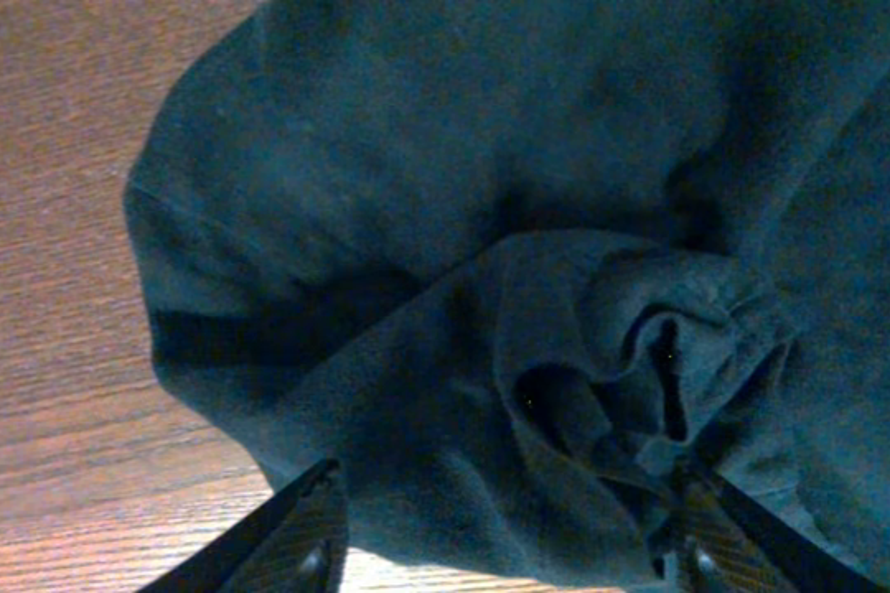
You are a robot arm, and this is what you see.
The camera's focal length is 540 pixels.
Q: How long is a straight line from the fingertips to the navy garment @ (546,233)? (Unit: inches) Round it.
A: My estimate: 2 in.
